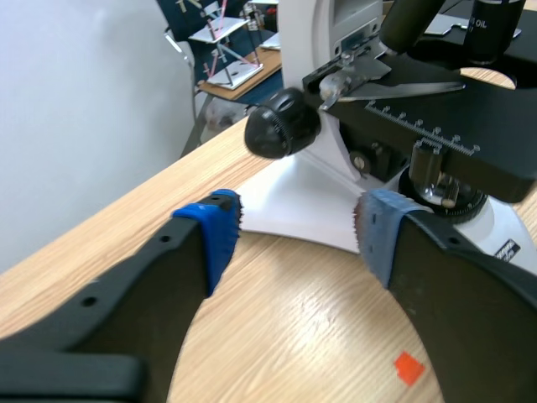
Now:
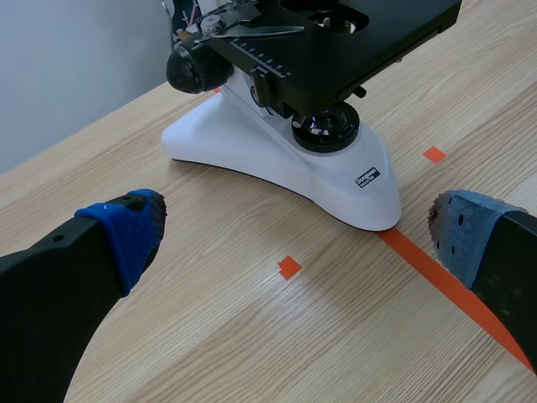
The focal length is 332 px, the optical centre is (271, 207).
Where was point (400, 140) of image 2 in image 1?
hidden
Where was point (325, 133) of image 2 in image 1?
[451, 203]
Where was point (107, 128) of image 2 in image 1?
[152, 193]
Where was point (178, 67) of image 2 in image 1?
[262, 131]
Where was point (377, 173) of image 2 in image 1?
[517, 247]
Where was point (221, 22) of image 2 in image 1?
[347, 83]
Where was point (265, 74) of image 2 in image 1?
[440, 149]
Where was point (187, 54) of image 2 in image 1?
[272, 115]
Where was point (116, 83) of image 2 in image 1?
[137, 136]
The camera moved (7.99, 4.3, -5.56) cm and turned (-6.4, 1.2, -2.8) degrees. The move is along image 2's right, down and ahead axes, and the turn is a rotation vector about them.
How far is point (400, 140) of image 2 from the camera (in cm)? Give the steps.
Match in image 1: hidden, so can't triangulate
Estimated depth ≈ 39.9 cm
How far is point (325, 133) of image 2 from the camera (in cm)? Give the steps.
Match in image 1: (451, 203)
Lens distortion: small
Without the rotation = (451, 203) rotated by (6.4, -1.2, 2.8) degrees = (444, 175)
Disparity in x = 444 - 325 = 119 px
Pixels from centre = 444 - 271 = 173 px
Depth = (focal length * move right - pixels from centre * move ahead) / disparity = (332 * 7.99 - 173 * (-5.56)) / 119 = (2652.68 - (-961.88)) / 119 = 3614.56 / 119 = 30.4 cm
